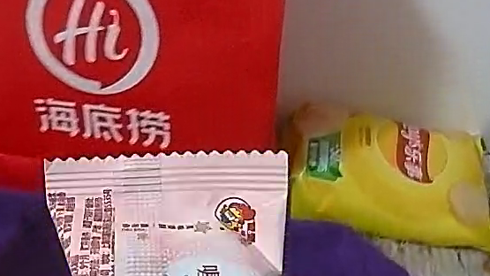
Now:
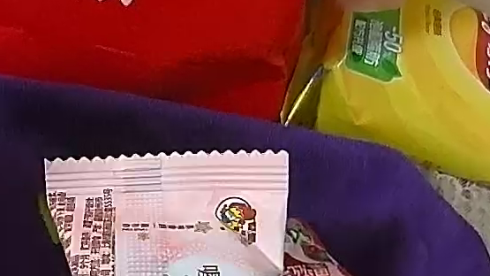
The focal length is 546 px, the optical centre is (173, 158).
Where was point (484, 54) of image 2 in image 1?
[402, 152]
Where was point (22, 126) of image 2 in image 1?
hidden
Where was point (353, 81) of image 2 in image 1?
[311, 184]
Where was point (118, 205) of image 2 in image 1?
moved
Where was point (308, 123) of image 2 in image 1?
hidden
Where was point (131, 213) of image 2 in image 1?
moved
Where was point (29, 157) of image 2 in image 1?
hidden
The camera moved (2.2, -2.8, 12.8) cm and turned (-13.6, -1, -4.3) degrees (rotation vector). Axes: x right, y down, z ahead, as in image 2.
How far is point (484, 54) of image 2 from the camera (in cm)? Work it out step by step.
Same point in image 1: (402, 152)
Lens distortion: too large to triangulate
Depth by eye ≈ 24.6 cm
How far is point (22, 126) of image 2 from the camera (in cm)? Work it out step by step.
Same point in image 1: hidden, so can't triangulate
Depth by eye ≈ 24.9 cm
